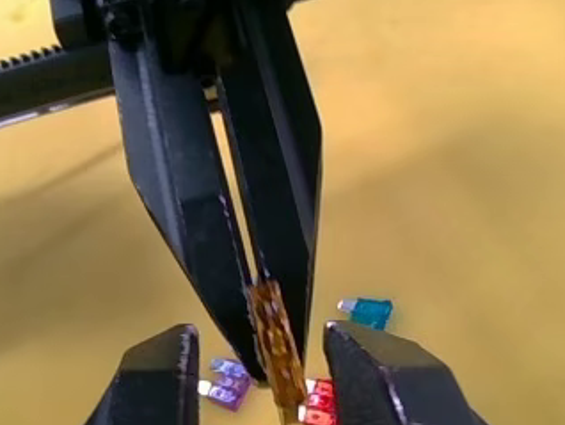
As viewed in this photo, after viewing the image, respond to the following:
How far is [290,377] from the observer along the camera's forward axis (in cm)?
10.5

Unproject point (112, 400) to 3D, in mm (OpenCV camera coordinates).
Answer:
(-18, 20, 72)

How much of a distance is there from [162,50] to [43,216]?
225mm

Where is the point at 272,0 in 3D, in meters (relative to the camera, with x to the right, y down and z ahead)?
(-0.002, -0.036, 0.123)

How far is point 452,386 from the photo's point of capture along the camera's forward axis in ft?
0.24

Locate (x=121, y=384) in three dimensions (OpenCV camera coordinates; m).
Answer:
(-0.018, 0.019, 0.074)

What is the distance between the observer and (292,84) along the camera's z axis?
0.395 feet

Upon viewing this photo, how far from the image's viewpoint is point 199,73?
0.12m

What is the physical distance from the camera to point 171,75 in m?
0.12

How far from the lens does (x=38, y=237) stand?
312 mm

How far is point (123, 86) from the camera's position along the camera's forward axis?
0.12 metres

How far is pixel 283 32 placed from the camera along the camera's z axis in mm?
123

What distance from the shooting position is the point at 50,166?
340 millimetres

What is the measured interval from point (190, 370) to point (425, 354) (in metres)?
0.03
